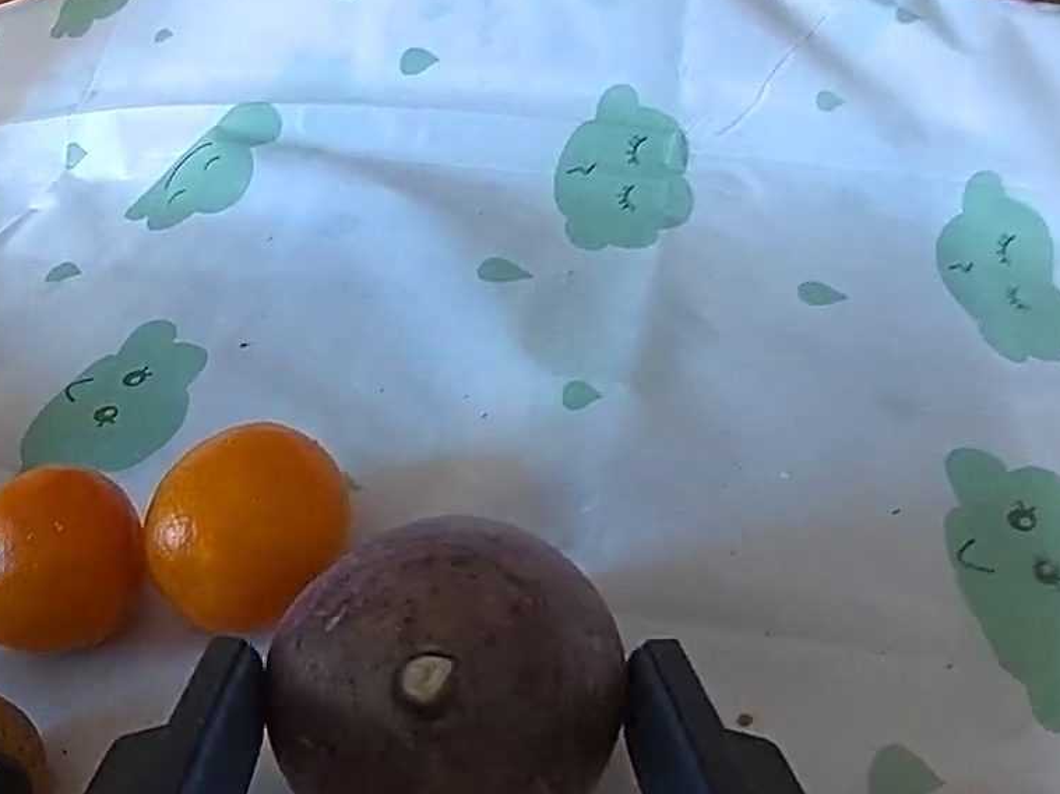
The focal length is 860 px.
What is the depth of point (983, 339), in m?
0.192
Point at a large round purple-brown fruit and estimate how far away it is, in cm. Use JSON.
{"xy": [447, 677], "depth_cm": 9.8}
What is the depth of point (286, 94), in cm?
29.6
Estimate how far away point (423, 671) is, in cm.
9.8
